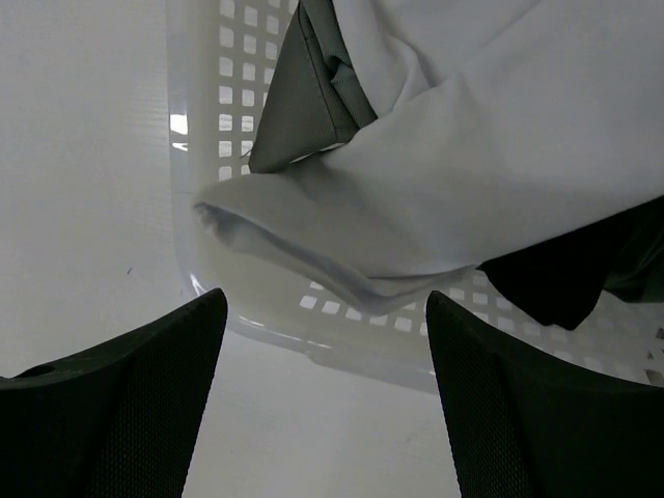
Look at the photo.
Operator: Guess how far the spot at (546, 469) is from the lens. [millimetres]
Robot: 65 mm
Operator: How far away does the spot at (475, 99) sit from the point where this was shot? [millimetres]
Robot: 161 mm
Operator: Based on this photo, what's the distance between the spot at (546, 469) and the spot at (471, 141)? [millimetres]
Robot: 129 mm
Operator: Order the spot at (180, 114) and the spot at (29, 343) by distance to the camera: which is closest?
Robot: the spot at (180, 114)
